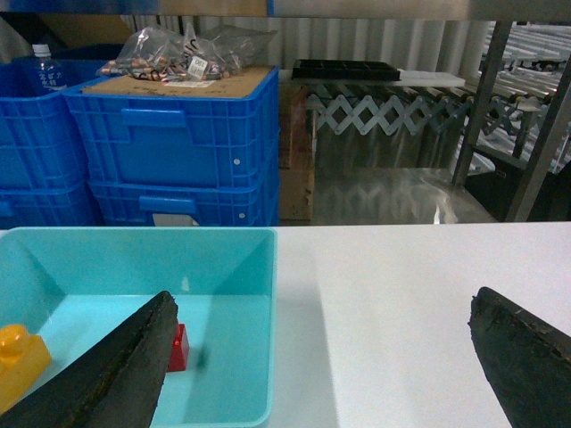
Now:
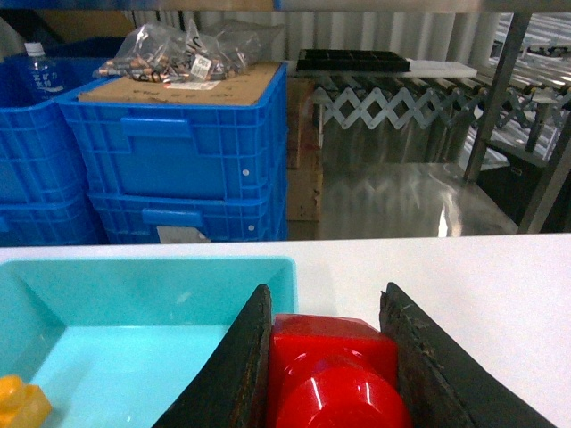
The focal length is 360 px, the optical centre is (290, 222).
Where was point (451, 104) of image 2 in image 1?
[440, 112]
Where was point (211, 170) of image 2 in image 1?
[204, 159]
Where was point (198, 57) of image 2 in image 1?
[195, 58]
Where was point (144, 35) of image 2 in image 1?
[145, 36]
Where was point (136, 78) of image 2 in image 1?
[137, 76]
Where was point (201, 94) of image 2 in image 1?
[196, 90]
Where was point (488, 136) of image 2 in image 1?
[474, 141]
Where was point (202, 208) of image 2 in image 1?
[196, 195]
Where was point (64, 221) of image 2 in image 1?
[65, 207]
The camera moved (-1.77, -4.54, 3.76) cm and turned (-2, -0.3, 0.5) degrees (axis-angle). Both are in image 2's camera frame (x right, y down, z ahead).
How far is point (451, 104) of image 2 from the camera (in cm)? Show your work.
Match in image 1: (440, 112)
Lens distortion: small
Without the rotation = (440, 112) rotated by (2, 0.3, -0.5) degrees = (443, 97)
Disparity in x = 443 - 451 = -8 px, too small to triangulate
Estimated depth ≈ 145.6 cm
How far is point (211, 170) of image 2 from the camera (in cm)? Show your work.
Match in image 1: (204, 159)
Lens distortion: small
Without the rotation = (204, 159) rotated by (2, 0.3, -0.5) degrees = (205, 147)
Disparity in y = 147 - 170 = -23 px
Pixels from centre = 147 - 222 = -75 px
Depth = (focal length * move down - pixels from centre * move ahead) / disparity = (360 * (-4.54) - (-75) * 3.76) / (-23) = (-1634.4 - (-282)) / (-23) = -1352.4 / (-23) = 58.8 cm
